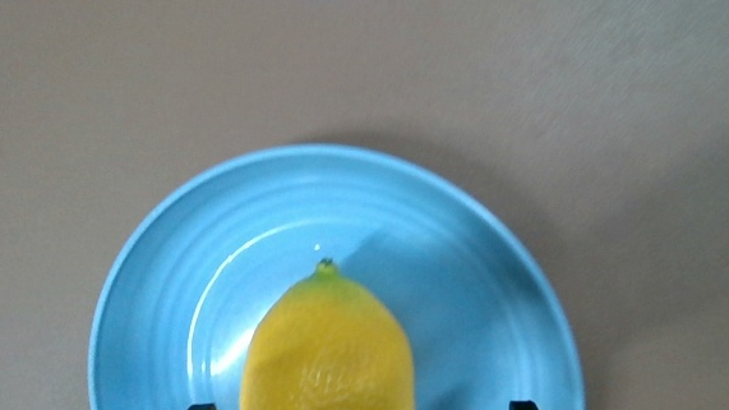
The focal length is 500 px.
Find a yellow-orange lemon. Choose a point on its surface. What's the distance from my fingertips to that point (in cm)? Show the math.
Where the fingertips would meet: at (365, 409), depth ≈ 16.4 cm
Yellow-orange lemon: at (327, 399), depth ≈ 14.3 cm
Ahead = object depth - fingertip depth = 14.3 - 16.4 = -2.1 cm
Right of the fingertips ≈ -1.0 cm
Down from the fingertips ≈ -1.1 cm
Straight-line distance = √(ahead² + right² + down²) = √((-2.1)² + (-1.0)² + (-1.1)²) = 2.6 cm
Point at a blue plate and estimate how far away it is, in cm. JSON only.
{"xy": [498, 330], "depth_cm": 18.8}
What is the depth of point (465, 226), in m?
0.183
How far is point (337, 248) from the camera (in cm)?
19.7
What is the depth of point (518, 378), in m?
0.187
